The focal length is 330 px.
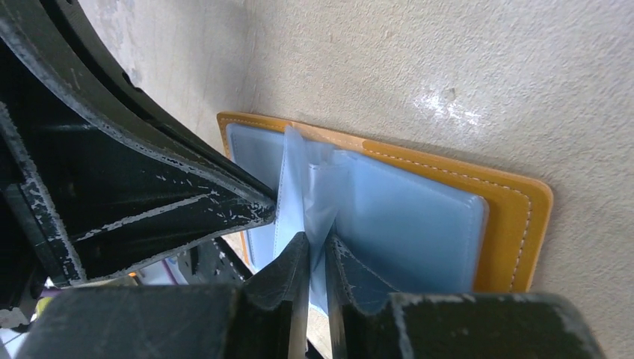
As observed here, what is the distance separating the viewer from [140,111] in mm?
118

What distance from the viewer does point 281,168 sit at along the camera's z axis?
148 millimetres

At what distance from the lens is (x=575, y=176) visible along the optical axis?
0.08m

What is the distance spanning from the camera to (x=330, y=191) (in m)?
0.13

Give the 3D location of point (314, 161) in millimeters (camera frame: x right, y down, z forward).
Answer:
(-4, -10, 138)

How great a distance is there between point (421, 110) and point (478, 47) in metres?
0.02

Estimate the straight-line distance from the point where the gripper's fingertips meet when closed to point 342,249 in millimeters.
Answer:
34

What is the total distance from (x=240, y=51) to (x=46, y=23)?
81mm

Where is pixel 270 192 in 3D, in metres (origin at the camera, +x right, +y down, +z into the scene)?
(-0.025, 0.004, 0.156)

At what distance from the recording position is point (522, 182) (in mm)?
82

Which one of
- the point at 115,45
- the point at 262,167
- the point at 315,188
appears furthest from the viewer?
the point at 115,45

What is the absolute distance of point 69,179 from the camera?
10.9 centimetres

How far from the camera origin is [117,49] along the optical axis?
29.3 cm

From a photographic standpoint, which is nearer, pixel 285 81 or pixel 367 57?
pixel 367 57

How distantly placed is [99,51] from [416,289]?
5.38 inches

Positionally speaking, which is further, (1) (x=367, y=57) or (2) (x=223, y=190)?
(2) (x=223, y=190)

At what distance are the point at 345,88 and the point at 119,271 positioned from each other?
0.364ft

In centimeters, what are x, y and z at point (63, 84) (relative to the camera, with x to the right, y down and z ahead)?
(-6.7, -2.6, 8.3)

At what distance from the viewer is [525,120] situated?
80 mm

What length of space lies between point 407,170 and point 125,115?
9.4cm

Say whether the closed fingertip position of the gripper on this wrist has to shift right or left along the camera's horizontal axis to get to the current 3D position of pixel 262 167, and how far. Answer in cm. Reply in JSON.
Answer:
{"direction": "left", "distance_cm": 2.9}

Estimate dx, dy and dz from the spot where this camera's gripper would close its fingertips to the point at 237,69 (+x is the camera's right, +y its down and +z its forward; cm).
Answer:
(-4.1, -8.4, 1.5)

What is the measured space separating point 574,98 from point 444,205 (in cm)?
4.0

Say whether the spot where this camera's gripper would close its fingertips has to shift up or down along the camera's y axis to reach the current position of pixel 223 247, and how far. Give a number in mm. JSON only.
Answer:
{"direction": "down", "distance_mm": 27}

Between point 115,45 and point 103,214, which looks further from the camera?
point 115,45

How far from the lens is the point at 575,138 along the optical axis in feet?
0.24

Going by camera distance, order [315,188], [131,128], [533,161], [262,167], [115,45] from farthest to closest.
[115,45] → [262,167] → [315,188] → [131,128] → [533,161]
